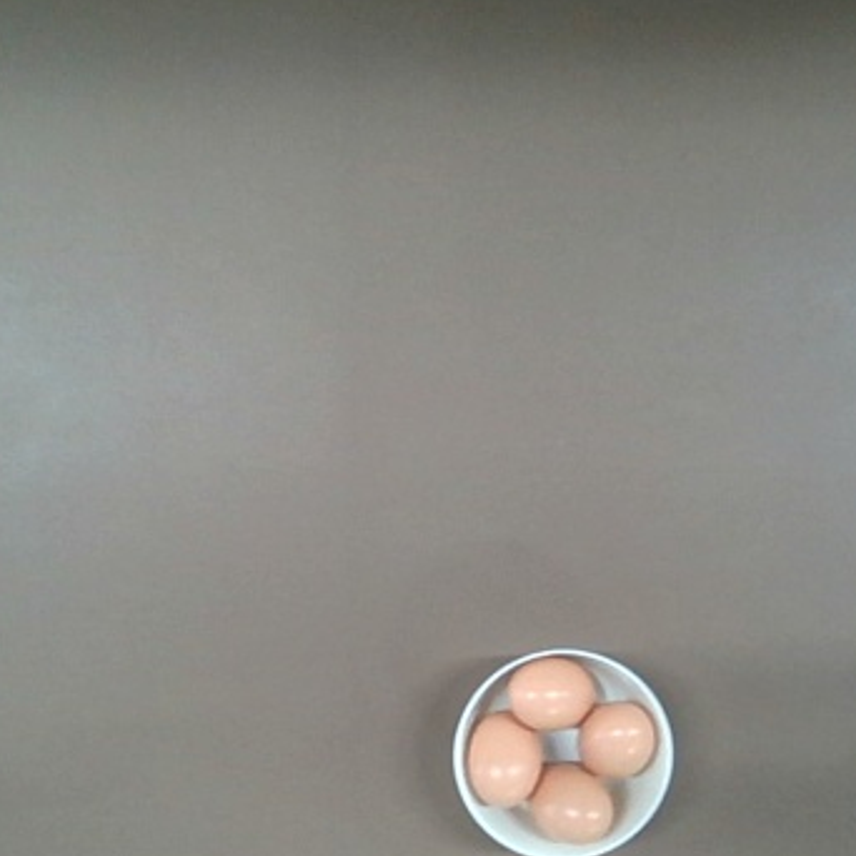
To pick up the tan egg at x=616, y=734, how wide is it across?

~4.2 cm

I'd like the distance from the camera to the white bowl at x=639, y=797.

~54.0 cm

